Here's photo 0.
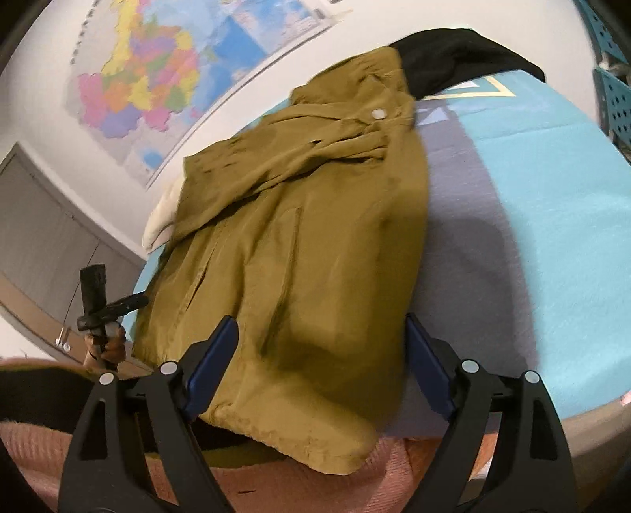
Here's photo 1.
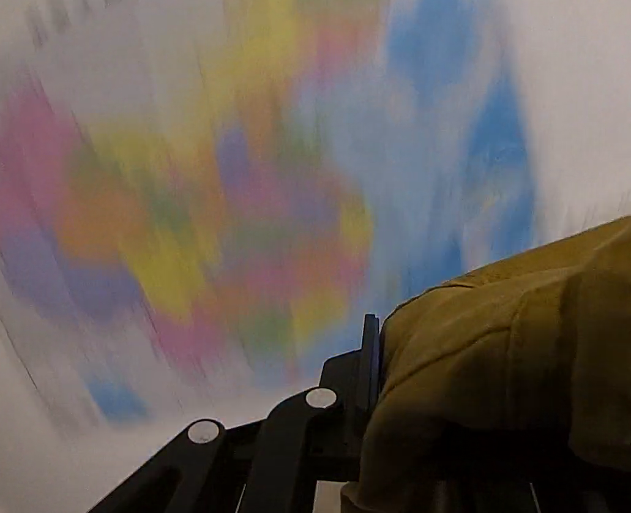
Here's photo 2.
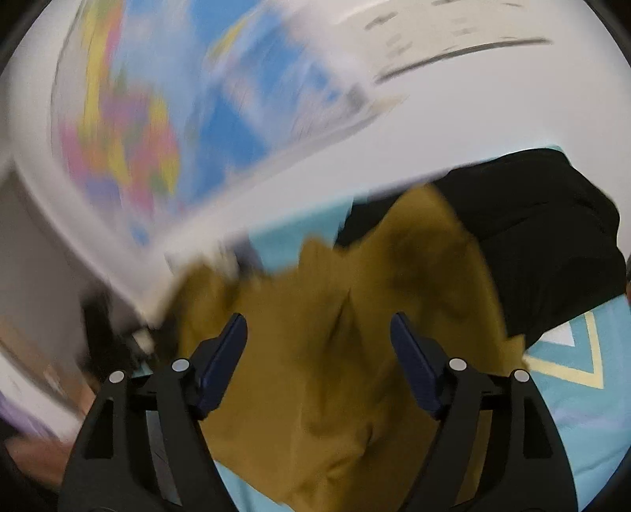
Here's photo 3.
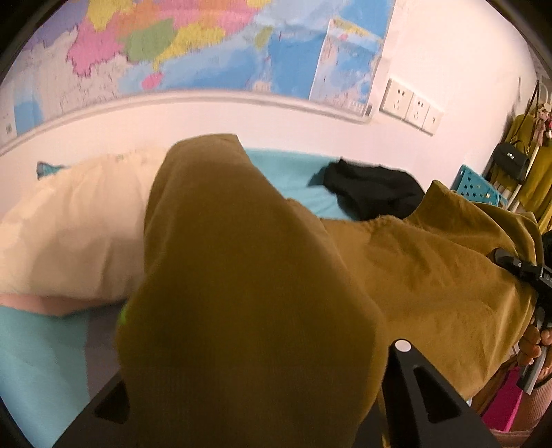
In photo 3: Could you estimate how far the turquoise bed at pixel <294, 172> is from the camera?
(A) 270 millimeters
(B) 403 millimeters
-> B
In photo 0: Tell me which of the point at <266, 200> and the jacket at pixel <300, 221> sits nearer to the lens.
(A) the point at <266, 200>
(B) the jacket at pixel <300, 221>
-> B
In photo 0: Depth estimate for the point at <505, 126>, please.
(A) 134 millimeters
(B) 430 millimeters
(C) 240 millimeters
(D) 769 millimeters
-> A
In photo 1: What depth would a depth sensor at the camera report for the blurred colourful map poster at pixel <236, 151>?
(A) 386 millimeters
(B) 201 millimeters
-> A
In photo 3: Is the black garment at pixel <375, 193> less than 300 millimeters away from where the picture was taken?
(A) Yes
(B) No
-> B
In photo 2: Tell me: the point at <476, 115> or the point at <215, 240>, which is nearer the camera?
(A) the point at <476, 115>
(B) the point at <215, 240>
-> A
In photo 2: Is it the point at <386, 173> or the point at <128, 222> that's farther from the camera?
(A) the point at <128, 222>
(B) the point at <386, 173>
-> A
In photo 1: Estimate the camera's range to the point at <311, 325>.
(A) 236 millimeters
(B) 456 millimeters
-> B
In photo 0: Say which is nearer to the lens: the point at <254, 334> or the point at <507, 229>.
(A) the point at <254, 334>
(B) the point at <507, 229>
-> B
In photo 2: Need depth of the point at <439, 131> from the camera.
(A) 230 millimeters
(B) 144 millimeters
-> A
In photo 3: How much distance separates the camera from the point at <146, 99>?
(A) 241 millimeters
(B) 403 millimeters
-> A
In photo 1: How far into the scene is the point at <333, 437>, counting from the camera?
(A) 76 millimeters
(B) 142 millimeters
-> A
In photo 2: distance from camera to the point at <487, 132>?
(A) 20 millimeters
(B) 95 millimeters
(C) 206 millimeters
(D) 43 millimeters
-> C
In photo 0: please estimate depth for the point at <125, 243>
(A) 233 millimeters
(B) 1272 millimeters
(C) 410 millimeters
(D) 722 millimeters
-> B
